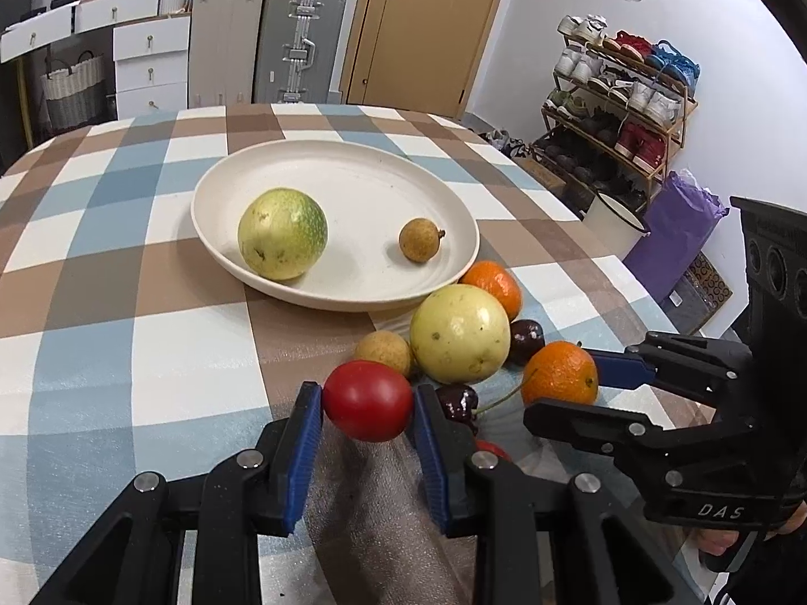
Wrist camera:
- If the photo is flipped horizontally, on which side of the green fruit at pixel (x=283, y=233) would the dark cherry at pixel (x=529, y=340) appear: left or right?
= left
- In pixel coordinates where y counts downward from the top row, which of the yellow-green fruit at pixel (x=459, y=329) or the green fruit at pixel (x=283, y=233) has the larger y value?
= the yellow-green fruit
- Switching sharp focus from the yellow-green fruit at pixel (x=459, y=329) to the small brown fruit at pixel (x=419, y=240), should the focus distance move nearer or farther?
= farther
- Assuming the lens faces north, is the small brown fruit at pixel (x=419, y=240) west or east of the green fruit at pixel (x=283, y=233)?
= east
